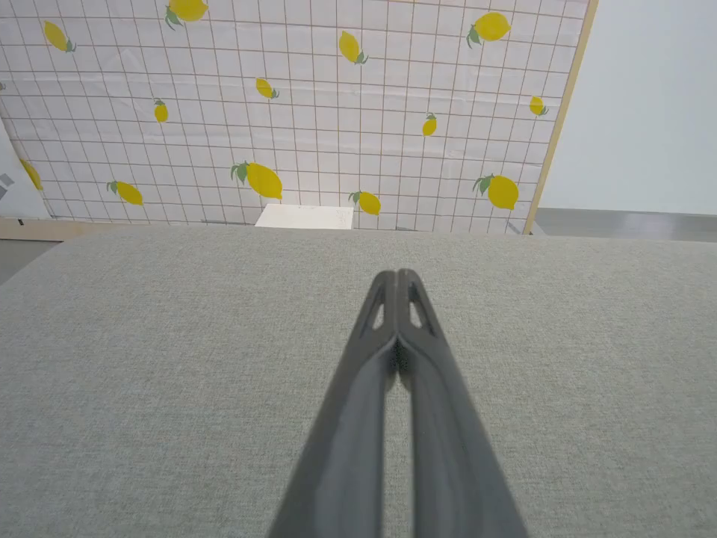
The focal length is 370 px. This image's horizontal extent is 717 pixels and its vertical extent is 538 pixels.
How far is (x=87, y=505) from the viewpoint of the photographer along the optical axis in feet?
0.601

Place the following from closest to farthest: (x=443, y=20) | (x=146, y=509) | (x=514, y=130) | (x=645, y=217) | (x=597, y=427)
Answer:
(x=146, y=509) < (x=597, y=427) < (x=443, y=20) < (x=514, y=130) < (x=645, y=217)

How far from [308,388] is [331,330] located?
0.052m

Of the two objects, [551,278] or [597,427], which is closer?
[597,427]

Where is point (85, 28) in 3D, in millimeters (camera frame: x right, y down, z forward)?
(-544, -478, 717)

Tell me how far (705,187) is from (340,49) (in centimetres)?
118.3

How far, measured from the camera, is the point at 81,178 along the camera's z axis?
3.033ft

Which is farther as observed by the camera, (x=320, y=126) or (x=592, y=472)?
(x=320, y=126)

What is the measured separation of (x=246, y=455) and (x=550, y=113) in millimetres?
878

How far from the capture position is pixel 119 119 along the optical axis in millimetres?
828

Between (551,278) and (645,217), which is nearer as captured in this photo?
(551,278)

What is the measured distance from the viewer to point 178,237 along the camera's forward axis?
406 millimetres

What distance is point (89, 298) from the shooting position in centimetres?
32.0

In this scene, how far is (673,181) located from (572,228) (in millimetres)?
326

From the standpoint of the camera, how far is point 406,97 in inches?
30.37

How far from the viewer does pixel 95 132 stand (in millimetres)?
851

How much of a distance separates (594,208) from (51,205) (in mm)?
1562

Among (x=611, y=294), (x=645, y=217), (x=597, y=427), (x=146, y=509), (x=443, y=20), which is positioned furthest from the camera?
(x=645, y=217)

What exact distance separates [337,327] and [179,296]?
0.142 meters

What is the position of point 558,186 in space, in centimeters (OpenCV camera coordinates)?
(60.8, -25.2, 105.8)

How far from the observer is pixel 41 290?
33.8cm

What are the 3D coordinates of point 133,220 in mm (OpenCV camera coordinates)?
(-589, -129, 979)

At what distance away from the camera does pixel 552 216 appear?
1120 mm
